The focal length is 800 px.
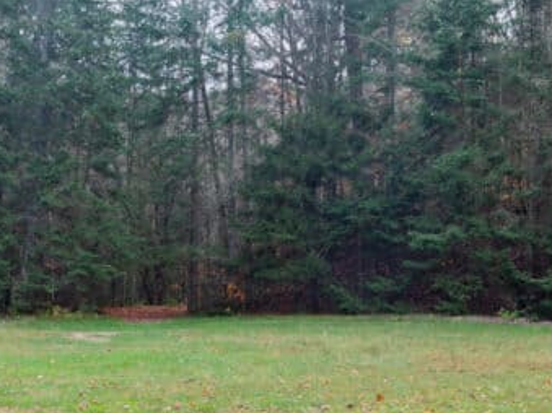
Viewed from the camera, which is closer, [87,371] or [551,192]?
[87,371]

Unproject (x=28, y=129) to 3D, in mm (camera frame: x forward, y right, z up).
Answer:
(27064, -8446, 2636)

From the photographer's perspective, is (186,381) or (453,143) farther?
(453,143)

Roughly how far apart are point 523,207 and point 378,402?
53.2 ft

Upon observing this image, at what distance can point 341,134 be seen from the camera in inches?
1103

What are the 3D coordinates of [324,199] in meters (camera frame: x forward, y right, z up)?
(28.64, 1.74, 0.25)

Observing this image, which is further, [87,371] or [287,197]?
[287,197]

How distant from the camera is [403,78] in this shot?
88.8 feet

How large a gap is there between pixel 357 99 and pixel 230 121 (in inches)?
179

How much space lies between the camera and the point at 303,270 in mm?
27366

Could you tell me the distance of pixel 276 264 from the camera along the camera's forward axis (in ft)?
91.3

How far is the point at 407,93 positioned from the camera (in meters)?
29.2

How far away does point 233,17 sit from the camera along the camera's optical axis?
28563 millimetres

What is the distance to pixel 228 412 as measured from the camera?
10402 millimetres

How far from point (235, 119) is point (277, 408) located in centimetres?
1876

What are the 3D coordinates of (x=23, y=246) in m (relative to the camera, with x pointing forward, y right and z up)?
(26.15, -8.38, -1.32)

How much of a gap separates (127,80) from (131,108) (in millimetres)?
1531

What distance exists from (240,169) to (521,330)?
41.6 ft

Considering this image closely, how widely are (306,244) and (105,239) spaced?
6.92 metres

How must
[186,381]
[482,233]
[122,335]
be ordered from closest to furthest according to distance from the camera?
[186,381], [122,335], [482,233]

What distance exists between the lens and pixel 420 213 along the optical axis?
27.4m

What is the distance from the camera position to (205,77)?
97.8 feet

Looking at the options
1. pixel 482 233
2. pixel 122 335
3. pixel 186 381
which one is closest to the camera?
pixel 186 381
